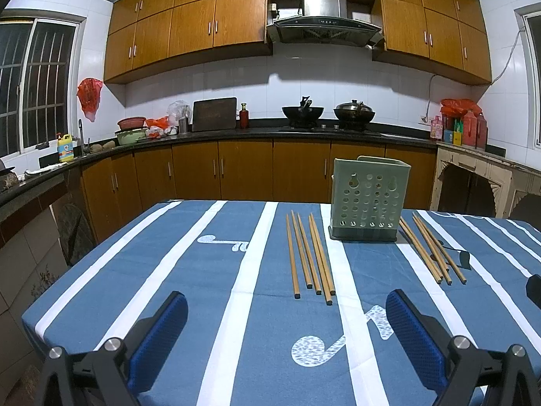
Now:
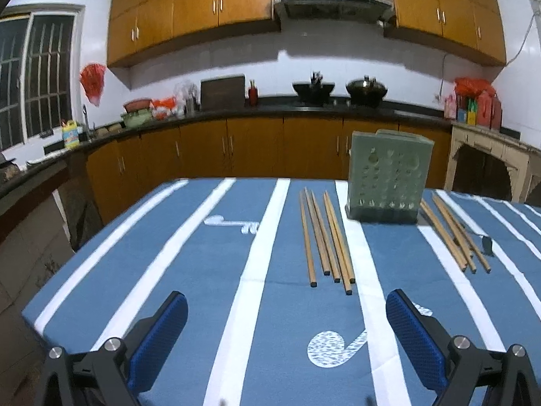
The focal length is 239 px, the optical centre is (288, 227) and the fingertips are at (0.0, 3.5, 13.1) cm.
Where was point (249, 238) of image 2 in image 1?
[239, 255]
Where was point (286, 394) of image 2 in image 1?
[273, 389]
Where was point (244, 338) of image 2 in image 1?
[235, 342]
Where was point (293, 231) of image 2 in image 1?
[279, 249]
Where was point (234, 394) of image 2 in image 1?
[226, 391]
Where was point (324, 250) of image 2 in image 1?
[307, 266]
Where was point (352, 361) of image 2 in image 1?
[331, 362]
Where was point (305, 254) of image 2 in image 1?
[291, 270]
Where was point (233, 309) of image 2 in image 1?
[225, 317]
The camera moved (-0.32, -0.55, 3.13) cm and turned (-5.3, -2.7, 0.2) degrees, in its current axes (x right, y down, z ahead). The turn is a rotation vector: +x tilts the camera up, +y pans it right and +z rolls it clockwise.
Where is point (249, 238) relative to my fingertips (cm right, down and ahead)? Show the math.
In image 1: (239, 255)
Lens distortion: small
Without the rotation = (239, 255) rotated by (5.3, 2.7, -0.2) degrees = (251, 233)
Parallax in y = 233 - 238 = -5 px, too small to triangulate
Depth by eye ~ 34.2 cm
Right of the camera = (x - centre x) * depth / focal length = (249 - 288) * 34.2 / 239 = -5.6 cm
Down from the camera = (y - centre y) * depth / focal length = (238 - 227) * 34.2 / 239 = 1.6 cm
From the fingertips = (right, down, depth) - fingertips = (-5.6, 1.6, 34.2) - (0.0, 3.5, 13.1) = (-5.6, -1.9, 21.1) cm
Would the fingertips close on that exact spot? no
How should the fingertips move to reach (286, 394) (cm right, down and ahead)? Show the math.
In image 1: (273, 389)
Lens distortion: large, but it mostly cancels out here
Without the rotation = (273, 389) rotated by (5.3, 2.7, -0.2) degrees = (285, 358)
Parallax in y = 358 - 394 = -36 px
Pixels from centre = 358 - 227 = 131 px
Depth = (focal length * move down - pixels from centre * move ahead) / parallax = (239 * (-0.55) - 131 * 3.13) / (-36) = (-131.45 - 410.03) / (-36) = -541.48 / (-36) = 15.0 cm
Right of the camera ~ -0.1 cm
Down from the camera ~ 12.7 cm
From the fingertips = (right, down, depth) - fingertips = (-0.1, 12.7, 15.0) - (0.0, 3.5, 13.1) = (-0.1, 9.2, 1.9) cm
Would the fingertips close on that exact spot? no
